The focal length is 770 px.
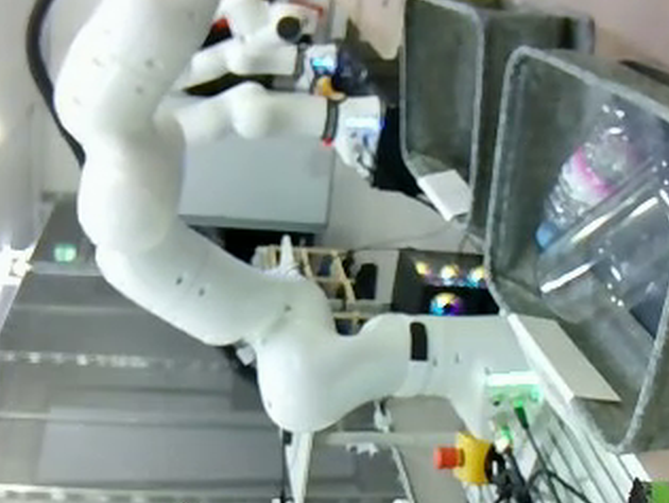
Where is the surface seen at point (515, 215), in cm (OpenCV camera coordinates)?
(15.8, -3.3, 66.4)

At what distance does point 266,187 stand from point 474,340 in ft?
15.717

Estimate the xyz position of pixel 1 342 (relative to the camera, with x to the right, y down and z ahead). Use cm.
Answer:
(-203.8, 51.5, 439.2)

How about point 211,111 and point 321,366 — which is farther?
point 211,111

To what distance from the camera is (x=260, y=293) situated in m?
0.917

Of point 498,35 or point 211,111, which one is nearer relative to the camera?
point 498,35

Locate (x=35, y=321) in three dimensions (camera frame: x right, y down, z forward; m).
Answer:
(-1.913, 0.412, 4.665)

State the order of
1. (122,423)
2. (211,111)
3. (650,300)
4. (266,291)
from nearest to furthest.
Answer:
1. (650,300)
2. (266,291)
3. (211,111)
4. (122,423)

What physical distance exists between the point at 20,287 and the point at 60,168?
129.9cm

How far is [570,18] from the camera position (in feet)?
2.340

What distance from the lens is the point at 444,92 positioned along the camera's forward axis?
92.1 cm

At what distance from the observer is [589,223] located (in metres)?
0.577

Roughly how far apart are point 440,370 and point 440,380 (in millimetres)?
20

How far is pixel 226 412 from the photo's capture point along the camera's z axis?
4.284 m

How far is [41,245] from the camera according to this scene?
5447 mm

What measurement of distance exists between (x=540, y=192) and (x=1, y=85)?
460.9 cm

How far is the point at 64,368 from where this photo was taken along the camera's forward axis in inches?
169.60

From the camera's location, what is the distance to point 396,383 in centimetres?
99.9

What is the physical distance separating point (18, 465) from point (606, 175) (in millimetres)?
3700

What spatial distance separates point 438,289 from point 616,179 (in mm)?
1885

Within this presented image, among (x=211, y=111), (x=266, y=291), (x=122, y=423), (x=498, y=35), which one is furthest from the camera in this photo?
(x=122, y=423)

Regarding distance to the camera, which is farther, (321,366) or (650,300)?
(321,366)

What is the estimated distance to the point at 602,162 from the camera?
55.0 cm
